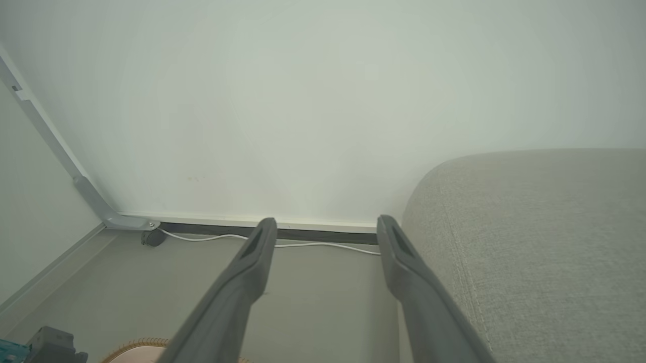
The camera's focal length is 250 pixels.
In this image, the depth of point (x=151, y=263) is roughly 73.0 cm.
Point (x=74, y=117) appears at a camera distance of 65.8 cm.
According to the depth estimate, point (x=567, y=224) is 20.5 cm from the camera.
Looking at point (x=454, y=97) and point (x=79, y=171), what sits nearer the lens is point (x=454, y=97).
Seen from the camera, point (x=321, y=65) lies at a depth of 48.1 cm.
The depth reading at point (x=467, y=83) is 44.9 cm.
